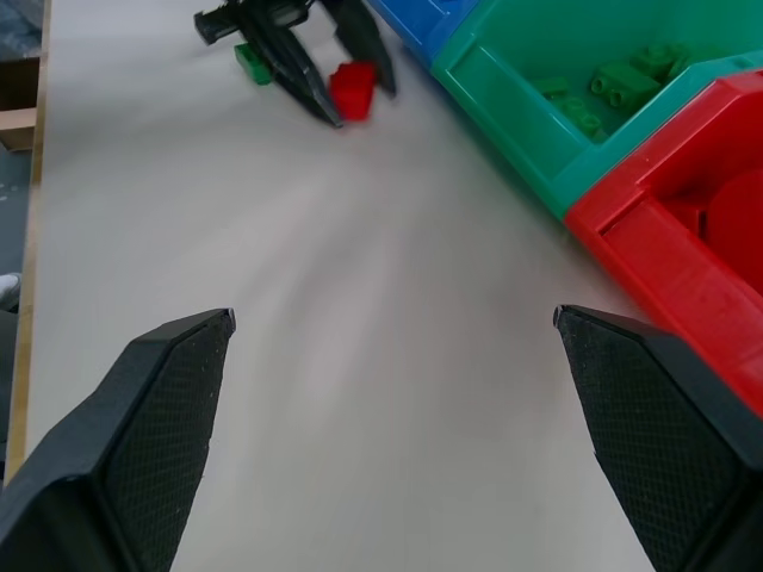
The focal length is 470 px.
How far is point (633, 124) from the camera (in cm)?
17.9
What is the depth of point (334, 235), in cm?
21.9
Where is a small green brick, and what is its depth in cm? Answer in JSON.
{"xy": [252, 62], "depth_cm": 27.8}
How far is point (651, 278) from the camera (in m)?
0.168
